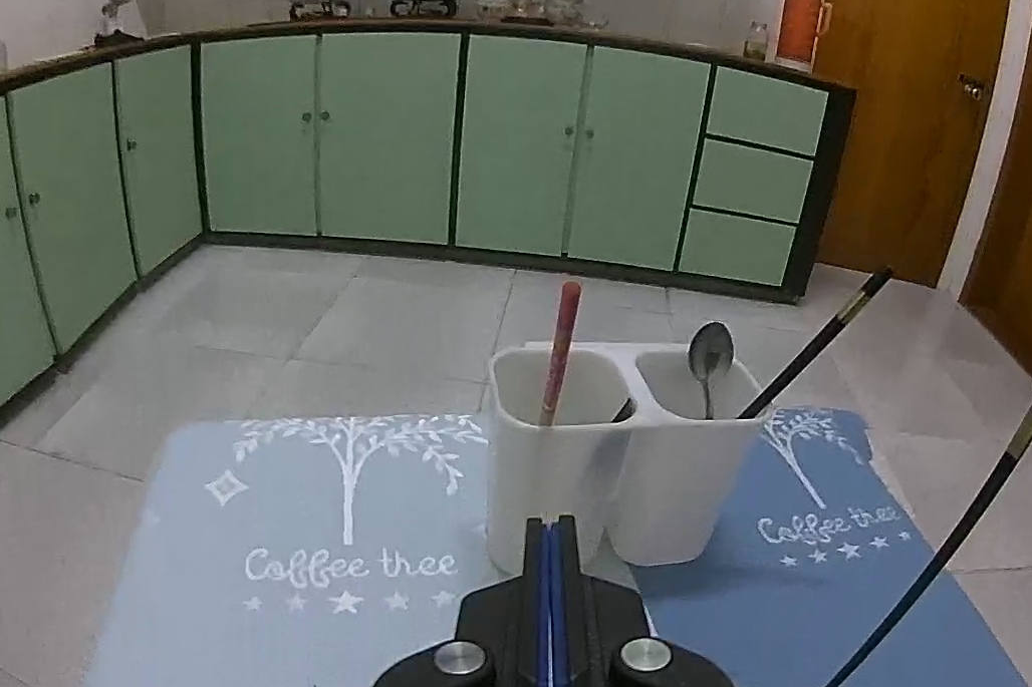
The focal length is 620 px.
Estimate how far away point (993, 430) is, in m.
1.512
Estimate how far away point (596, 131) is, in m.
1.746
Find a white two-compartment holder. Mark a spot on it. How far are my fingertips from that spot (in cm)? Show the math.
Where the fingertips would meet: pixel (546, 536), depth ~ 13.1 cm
White two-compartment holder: pixel (649, 482), depth ~ 33.5 cm
Forward = object depth - fingertip depth = 33.5 - 13.1 = 20.4 cm
Right of the fingertips ~ 5.6 cm
Down from the fingertips ~ 2.5 cm
Straight-line distance = sqrt(forward**2 + right**2 + down**2) = sqrt(20.4**2 + 5.6**2 + 2.5**2) = 21.3 cm
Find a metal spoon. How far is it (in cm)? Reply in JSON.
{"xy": [710, 351], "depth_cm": 35.9}
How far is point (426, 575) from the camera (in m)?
0.352
